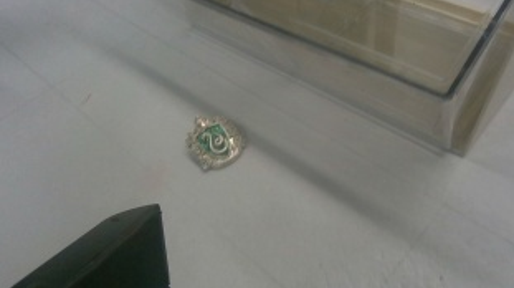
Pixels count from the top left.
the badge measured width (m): 0.04
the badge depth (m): 0.23
